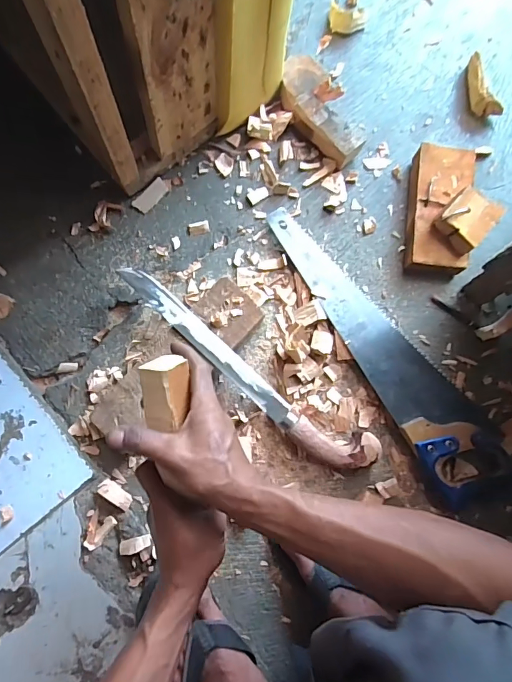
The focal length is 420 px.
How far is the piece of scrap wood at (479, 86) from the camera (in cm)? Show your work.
Edges: (471, 55), (499, 116)
Physical span ≈ 10.1 cm
Apparent span = sqrt((499 - 471)^2 + (116 - 55)^2) = 67 px
Depth = focal length * physical span / apparent span = 420 * 10.1 / 67 = 63.3 cm
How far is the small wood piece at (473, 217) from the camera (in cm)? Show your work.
Edges: (497, 203), (456, 253)
Physical span ≈ 8.9 cm
Apparent span = sqrt((497 - 456)^2 + (253 - 203)^2) = 65 px
Depth = focal length * physical span / apparent span = 420 * 8.9 / 65 = 57.5 cm
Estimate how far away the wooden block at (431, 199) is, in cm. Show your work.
Edges: (445, 146), (436, 273)
Physical span ≈ 18.5 cm
Apparent span = sqrt((445 - 436)^2 + (273 - 146)^2) = 127 px
Depth = focal length * physical span / apparent span = 420 * 18.5 / 127 = 61.2 cm
